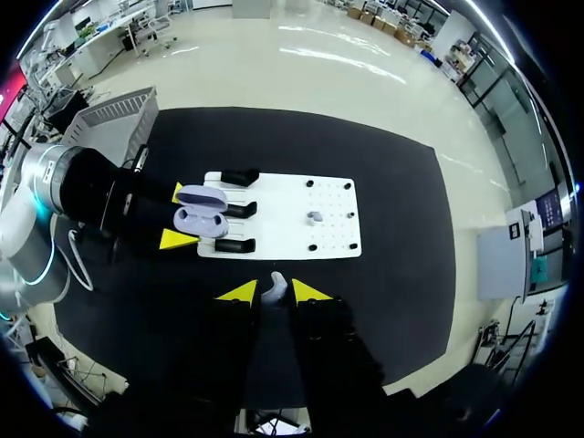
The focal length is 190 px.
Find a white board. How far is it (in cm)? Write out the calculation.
Location: (283, 230)
Opposite edges: (278, 259), (281, 174)
Size in pixels = √((281 - 278)² + (259 - 174)²) = 85 px
Real size ≈ 15.6 cm
Distance = focal length × real size / size in pixels = 190 × 15.6 / 85 = 34.9 cm
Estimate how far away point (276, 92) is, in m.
0.465
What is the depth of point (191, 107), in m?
0.391
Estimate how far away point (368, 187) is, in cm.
38.7
